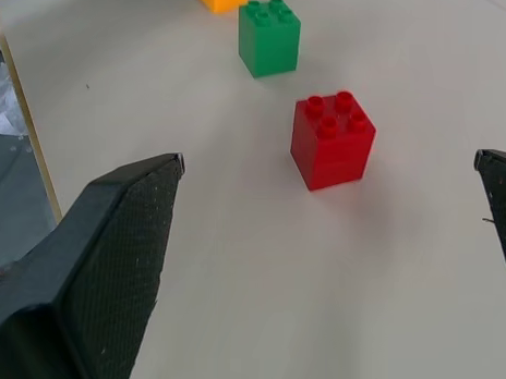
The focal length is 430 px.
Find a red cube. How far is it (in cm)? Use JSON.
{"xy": [334, 132], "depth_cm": 20.1}
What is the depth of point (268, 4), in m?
0.279
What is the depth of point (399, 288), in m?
0.191
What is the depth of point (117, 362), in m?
0.067
